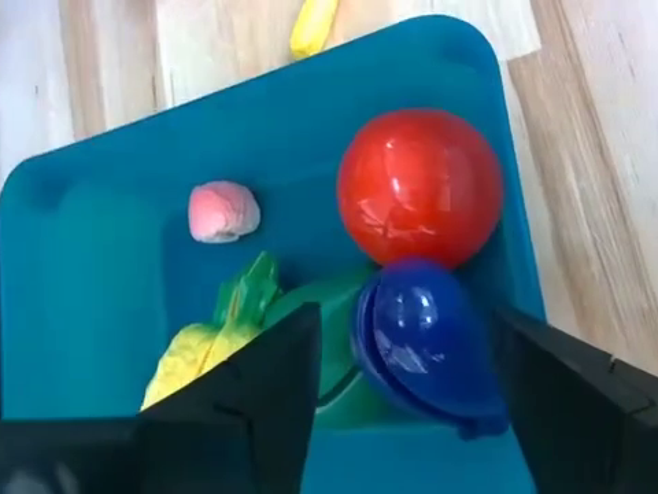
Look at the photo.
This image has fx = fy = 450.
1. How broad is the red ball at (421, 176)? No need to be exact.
5 cm.
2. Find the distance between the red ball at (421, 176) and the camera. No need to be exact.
13 cm.
